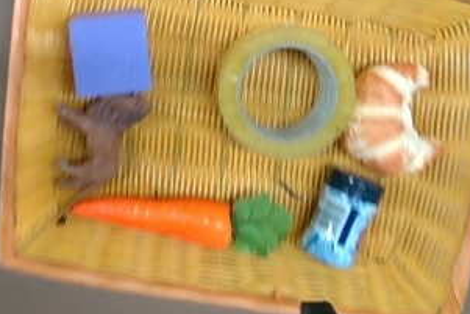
- What's the z-distance of the tape at (325, 121) from the camera (metres)? Leave out the unit.
= 0.496
- What would you say the width of the tape at (325, 121) is (metres)? Leave out the unit.
= 0.110
